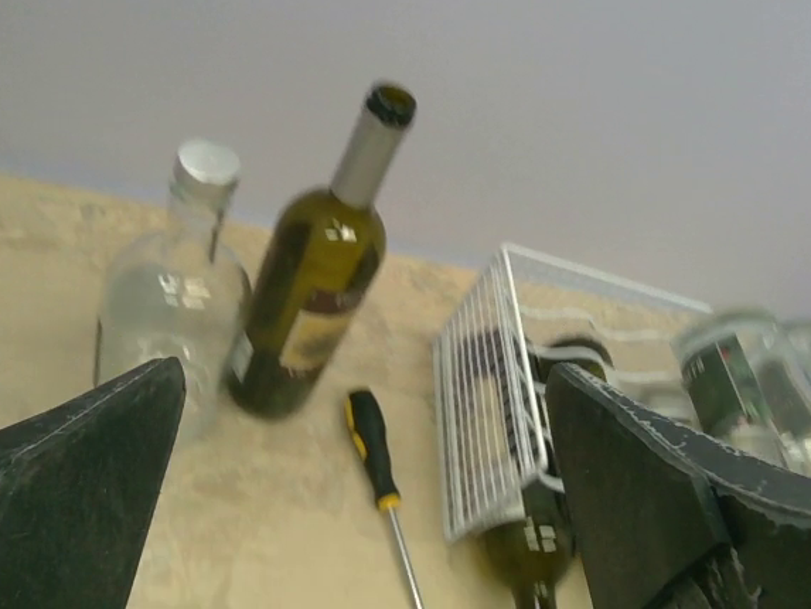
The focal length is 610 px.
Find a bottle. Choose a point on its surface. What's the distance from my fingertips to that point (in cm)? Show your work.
Where the fingertips would meet: pixel (364, 373), depth ≈ 14.8 cm
Bottle: pixel (326, 254), depth ≈ 37.3 cm
Ahead = object depth - fingertip depth = 37.3 - 14.8 = 22.5 cm
Right of the fingertips ≈ -3.4 cm
Down from the fingertips ≈ -3.5 cm
Distance = √(ahead² + right² + down²) = √(22.5² + (-3.4)² + (-3.5)²) = 23.0 cm
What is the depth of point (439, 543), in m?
0.48
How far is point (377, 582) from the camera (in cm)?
44.6
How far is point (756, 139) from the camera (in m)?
0.64
